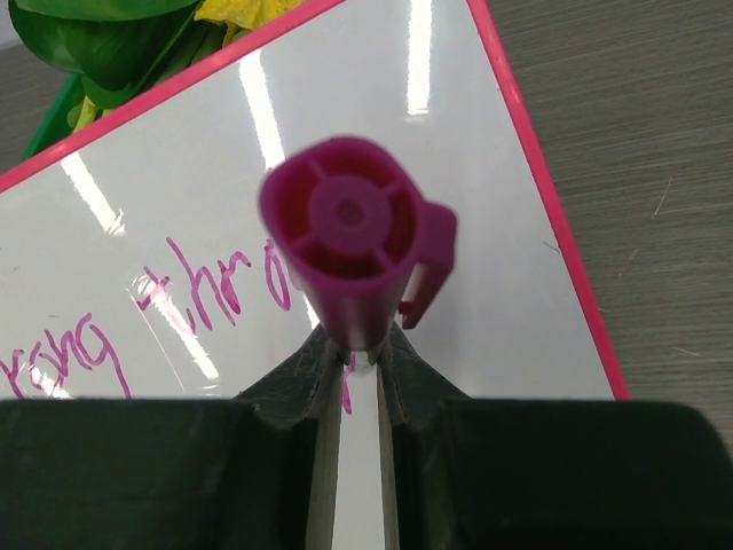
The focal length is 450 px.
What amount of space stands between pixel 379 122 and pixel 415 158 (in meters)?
0.020

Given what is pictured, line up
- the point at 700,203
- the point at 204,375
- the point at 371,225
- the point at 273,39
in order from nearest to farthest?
the point at 371,225
the point at 273,39
the point at 204,375
the point at 700,203

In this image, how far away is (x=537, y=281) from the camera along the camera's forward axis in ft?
0.589

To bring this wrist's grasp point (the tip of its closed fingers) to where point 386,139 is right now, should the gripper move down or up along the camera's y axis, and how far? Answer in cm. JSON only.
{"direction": "up", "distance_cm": 7.2}

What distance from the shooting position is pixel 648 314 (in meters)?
0.253

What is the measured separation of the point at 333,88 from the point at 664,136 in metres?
0.225

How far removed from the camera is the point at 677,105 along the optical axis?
282 millimetres

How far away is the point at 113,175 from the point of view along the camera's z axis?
7.73 inches

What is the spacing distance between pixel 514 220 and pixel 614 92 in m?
0.191

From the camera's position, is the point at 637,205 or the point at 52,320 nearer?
the point at 52,320

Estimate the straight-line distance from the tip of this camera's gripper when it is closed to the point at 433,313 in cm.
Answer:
4.8

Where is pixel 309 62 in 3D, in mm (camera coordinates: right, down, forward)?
(-23, -84, 177)

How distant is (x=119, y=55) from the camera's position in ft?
0.907

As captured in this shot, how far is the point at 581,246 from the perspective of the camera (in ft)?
0.907

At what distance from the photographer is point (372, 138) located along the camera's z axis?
0.178 metres

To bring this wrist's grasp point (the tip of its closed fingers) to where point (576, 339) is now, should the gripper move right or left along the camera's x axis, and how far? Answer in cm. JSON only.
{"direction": "right", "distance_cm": 8.8}

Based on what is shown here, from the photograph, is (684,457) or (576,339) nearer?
(684,457)

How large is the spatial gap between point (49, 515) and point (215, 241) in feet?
0.572

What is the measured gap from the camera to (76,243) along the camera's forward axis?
204 mm

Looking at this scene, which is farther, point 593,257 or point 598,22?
point 598,22

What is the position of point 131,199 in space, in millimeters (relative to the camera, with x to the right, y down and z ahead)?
(-105, -33, 197)

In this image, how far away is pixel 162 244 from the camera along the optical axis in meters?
0.199

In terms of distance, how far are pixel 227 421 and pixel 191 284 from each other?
0.578ft

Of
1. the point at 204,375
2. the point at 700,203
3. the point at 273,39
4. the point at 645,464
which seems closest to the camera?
the point at 645,464

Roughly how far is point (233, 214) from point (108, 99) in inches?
7.07

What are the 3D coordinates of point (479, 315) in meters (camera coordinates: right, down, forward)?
(0.046, 0.017, 0.186)

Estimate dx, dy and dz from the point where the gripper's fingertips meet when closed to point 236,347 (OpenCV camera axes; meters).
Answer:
(-0.057, 0.015, 0.053)
